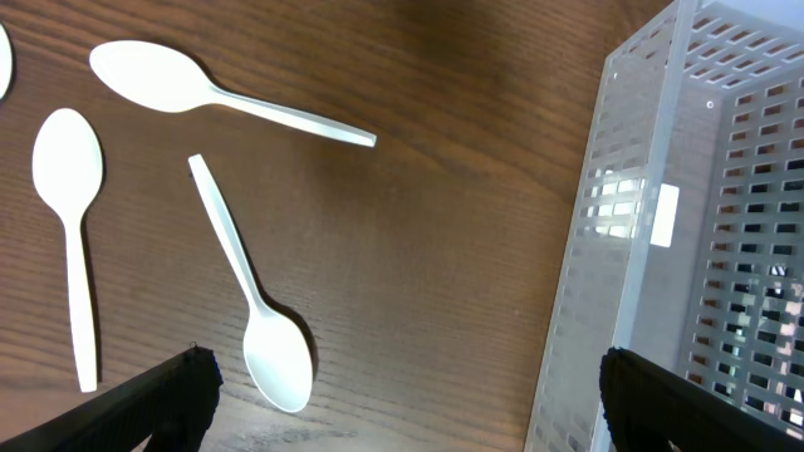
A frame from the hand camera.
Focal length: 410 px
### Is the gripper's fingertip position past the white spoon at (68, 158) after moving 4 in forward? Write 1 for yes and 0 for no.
0

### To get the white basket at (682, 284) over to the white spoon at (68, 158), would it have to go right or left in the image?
Left.

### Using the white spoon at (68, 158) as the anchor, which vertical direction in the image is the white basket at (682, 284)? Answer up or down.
Down.

